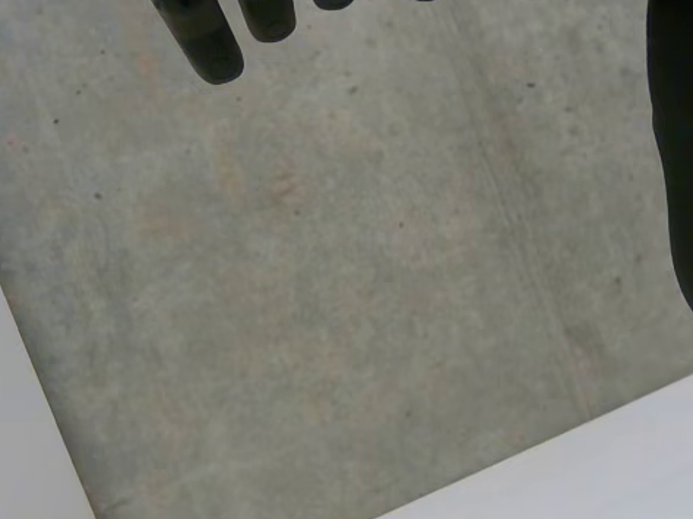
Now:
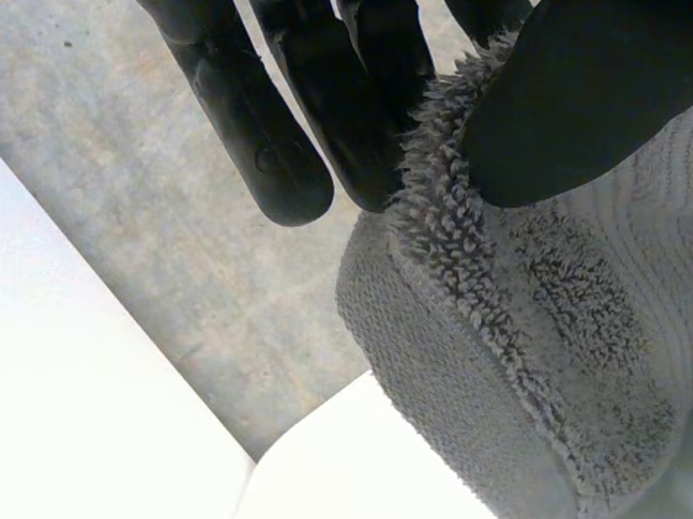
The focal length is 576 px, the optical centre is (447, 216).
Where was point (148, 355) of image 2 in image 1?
[75, 508]
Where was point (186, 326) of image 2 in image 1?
[121, 478]
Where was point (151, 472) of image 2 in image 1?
out of view
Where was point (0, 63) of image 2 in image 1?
[31, 198]
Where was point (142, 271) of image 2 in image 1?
[97, 416]
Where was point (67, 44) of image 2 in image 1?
[97, 196]
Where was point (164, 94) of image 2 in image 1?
[168, 259]
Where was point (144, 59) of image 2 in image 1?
[161, 224]
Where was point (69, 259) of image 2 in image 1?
[31, 397]
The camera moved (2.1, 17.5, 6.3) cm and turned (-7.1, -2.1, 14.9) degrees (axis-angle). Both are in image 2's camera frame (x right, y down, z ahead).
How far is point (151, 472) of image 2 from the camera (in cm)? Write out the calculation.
Match in image 1: out of view, so can't triangulate
Depth by eye ≈ 47.5 cm
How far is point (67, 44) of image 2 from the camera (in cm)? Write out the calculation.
Match in image 1: (97, 196)
Lens distortion: small
Without the rotation = (97, 196) rotated by (7.1, 2.1, -14.9) degrees = (122, 213)
Disparity in y = 213 - 44 = 169 px
Pixels from centre = 213 - 216 = -3 px
Depth = (focal length · move down - pixels from centre · move ahead) / disparity = (576 · 17.5 - (-3) · 6.3) / 169 = (10080 - (-18.9)) / 169 = 10098.9 / 169 = 59.8 cm
